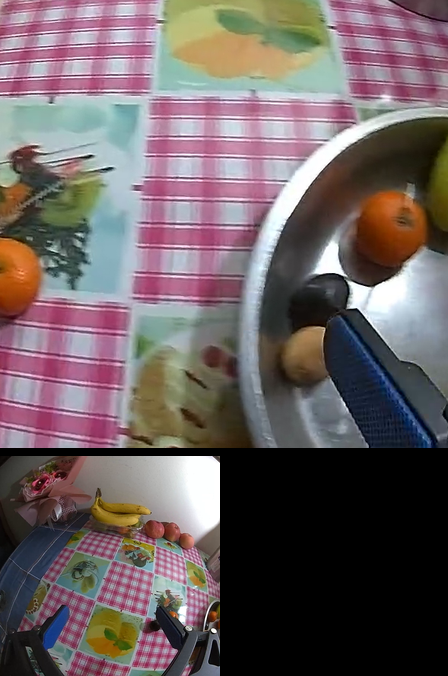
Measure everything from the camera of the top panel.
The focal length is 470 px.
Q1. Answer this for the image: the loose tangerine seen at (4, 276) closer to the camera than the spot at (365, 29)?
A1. yes

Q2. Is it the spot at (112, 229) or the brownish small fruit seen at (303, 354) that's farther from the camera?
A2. spot at (112, 229)

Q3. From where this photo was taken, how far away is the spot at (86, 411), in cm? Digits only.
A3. 19.9

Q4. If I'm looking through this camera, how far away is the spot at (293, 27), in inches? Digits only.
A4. 11.6

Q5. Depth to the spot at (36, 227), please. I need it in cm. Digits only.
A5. 23.4

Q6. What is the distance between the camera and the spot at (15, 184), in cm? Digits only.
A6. 24.4

